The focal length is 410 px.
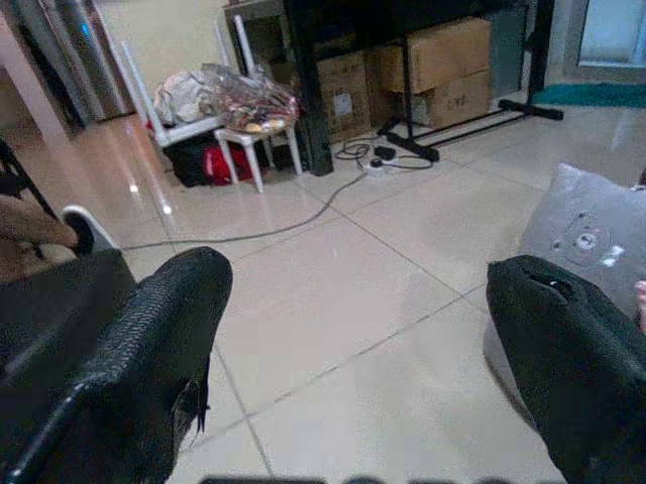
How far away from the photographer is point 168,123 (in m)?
1.80

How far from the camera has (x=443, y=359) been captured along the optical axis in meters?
0.85

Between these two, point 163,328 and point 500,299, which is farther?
point 500,299

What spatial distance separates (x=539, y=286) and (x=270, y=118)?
1.57m

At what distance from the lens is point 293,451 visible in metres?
0.74

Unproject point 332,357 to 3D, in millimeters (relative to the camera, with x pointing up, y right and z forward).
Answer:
(-256, 10, 906)

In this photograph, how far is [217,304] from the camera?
0.09 metres

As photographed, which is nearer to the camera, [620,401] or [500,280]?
[620,401]

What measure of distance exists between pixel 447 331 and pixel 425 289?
14.6 cm

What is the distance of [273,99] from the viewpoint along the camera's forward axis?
1.54 m

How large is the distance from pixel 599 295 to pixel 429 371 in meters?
0.81

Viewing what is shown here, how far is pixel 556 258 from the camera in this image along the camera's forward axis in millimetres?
610

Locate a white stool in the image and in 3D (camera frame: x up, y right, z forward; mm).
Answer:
(247, 141), at (376, -303, 1561)

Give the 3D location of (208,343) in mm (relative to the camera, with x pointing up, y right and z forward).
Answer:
(-21, -24, 84)

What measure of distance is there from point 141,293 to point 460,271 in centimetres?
106.6

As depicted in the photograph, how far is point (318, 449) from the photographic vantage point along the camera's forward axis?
739mm

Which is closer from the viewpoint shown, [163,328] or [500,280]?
[163,328]

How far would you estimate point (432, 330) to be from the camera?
923 millimetres
